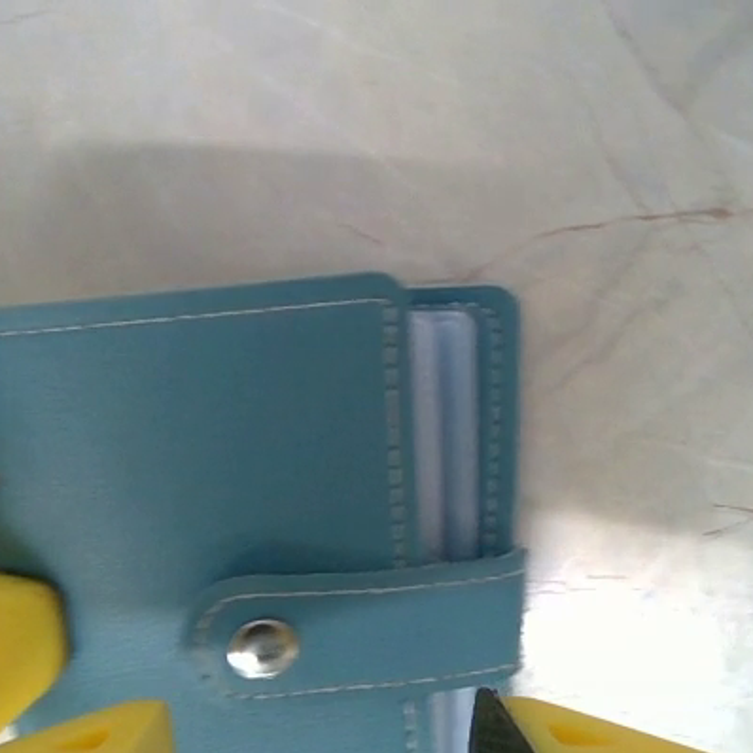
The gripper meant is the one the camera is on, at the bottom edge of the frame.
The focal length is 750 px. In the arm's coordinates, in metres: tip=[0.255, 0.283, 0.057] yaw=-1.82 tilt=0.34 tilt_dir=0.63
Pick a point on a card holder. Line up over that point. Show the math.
Card holder: pixel (192, 436)
Where the gripper would land: (361, 655)
Error right in the picture ≈ -0.024 m
Error up in the picture ≈ 0.033 m
Picture right, in the arm's axes = (cos(yaw), sin(yaw)) = (cos(-1.82), sin(-1.82)) = (-0.247, -0.969)
Picture up, in the arm's axes = (-sin(yaw), cos(yaw)) = (0.969, -0.247)
Move = error right · picture right + error up · picture up = -0.024 · (-0.247, -0.969) + 0.033 · (0.969, -0.247) = (0.038, 0.015) m
New position = tip + move = (0.255, 0.283) + (0.038, 0.015) = (0.293, 0.298) m
Distance to move = √(0.038² + 0.015²) = 0.041 m
Lined up before the move (within 0.02 m)? 0.041 ≥ 0.02, so no
